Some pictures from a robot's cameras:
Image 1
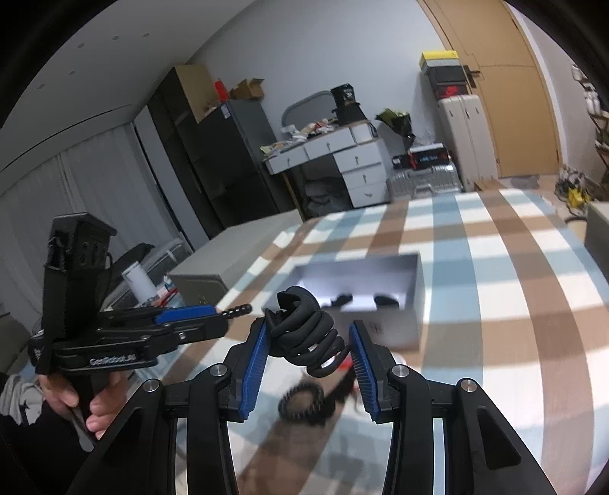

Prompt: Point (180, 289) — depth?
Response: The depth at point (180, 289) is 75 cm.

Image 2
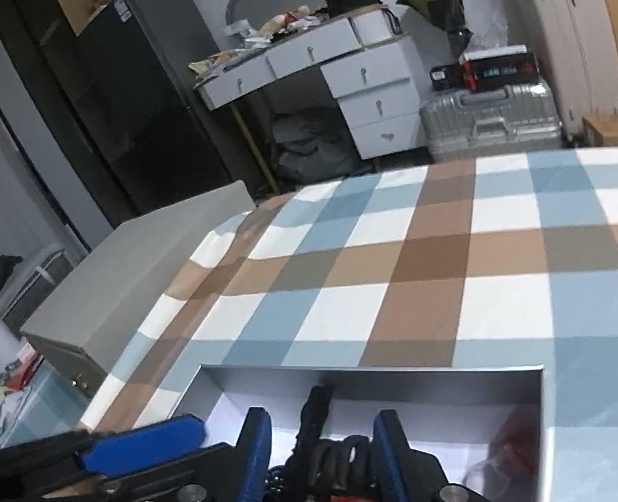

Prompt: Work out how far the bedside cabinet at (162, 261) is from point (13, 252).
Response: In the real scene, the bedside cabinet at (162, 261) and point (13, 252) are separated by 321 cm, point to point.

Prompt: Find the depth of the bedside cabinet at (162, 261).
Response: The bedside cabinet at (162, 261) sits 47 cm from the camera.

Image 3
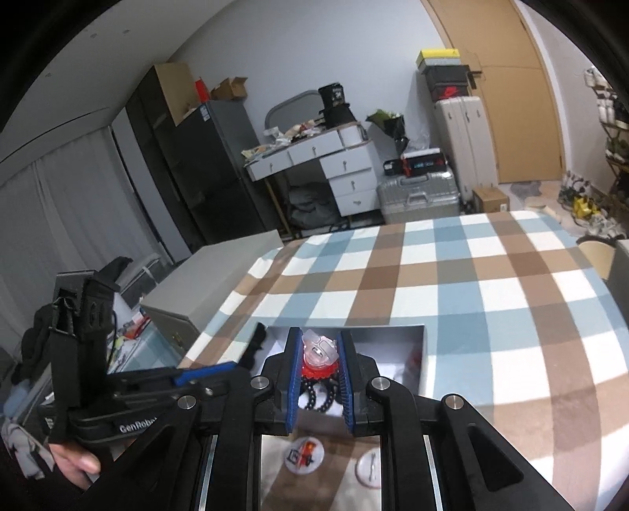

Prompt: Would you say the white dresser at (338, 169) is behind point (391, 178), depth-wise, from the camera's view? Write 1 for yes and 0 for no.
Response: 1

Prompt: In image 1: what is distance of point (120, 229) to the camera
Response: Measured from the camera, point (120, 229) is 257 cm away.

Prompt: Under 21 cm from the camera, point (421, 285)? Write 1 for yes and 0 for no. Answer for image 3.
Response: 0

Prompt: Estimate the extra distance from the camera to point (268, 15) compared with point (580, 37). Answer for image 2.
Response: The depth of point (268, 15) exceeds that of point (580, 37) by 79 cm.

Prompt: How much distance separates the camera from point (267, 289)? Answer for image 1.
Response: The estimated depth of point (267, 289) from the camera is 46 cm.

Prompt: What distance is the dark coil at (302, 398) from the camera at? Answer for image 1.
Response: The dark coil at (302, 398) is at a depth of 22 cm.

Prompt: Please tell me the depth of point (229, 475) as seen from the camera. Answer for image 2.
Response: In camera coordinates, point (229, 475) has a depth of 8 cm.

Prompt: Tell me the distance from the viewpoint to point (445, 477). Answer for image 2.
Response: Measured from the camera, point (445, 477) is 8 cm away.

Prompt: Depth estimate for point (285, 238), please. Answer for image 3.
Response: Looking through the camera, point (285, 238) is about 214 cm away.

